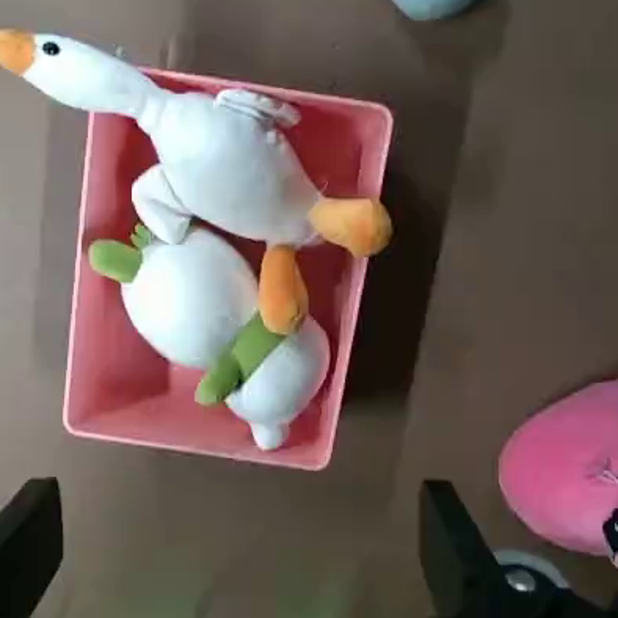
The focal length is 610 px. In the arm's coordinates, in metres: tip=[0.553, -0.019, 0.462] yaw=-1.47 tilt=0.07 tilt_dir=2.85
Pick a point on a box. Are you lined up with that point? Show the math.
Box: at (88, 380)
Going straight down, the gripper lands at: (281, 256)
Error right in the picture ≈ -0.179 m
Error up in the picture ≈ -0.116 m
Picture right, in the arm's axes = (cos(yaw), sin(yaw)) = (cos(-1.47), sin(-1.47)) = (0.101, -0.995)
Picture up, in the arm's axes = (-sin(yaw), cos(yaw)) = (0.995, 0.101)
Move = error right * picture right + error up * picture up = -0.179 * (0.101, -0.995) + (-0.116) * (0.995, 0.101) = (-0.133, 0.166) m
New position = tip + move = (0.553, -0.019) + (-0.133, 0.166) = (0.420, 0.147) m
Length of the move = sqrt((-0.133)^2 + 0.166^2) = 0.213 m
Lined up (within 0.02 m)? 0.213 >= 0.02, so no
